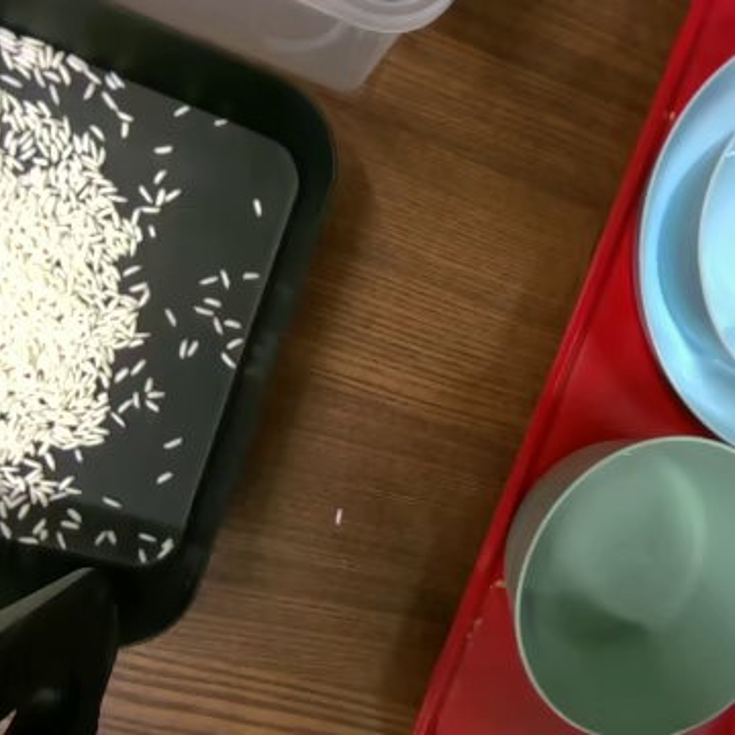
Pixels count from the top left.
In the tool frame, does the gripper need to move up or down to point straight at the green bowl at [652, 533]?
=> Down
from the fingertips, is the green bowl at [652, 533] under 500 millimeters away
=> Yes
